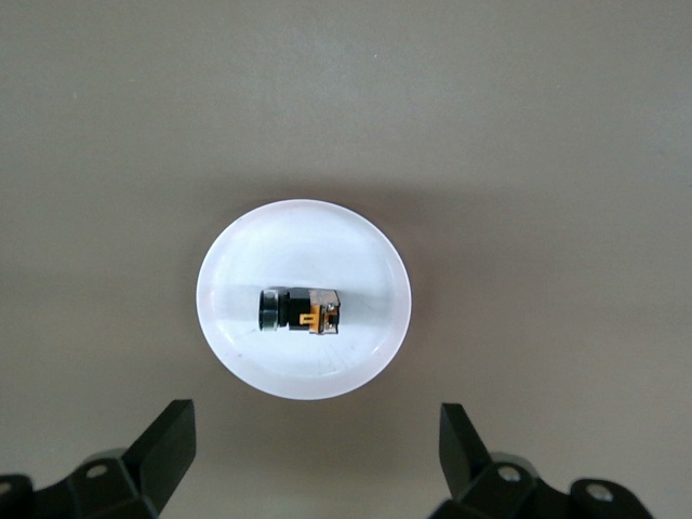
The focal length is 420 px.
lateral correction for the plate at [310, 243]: left
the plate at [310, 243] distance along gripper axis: 21 cm
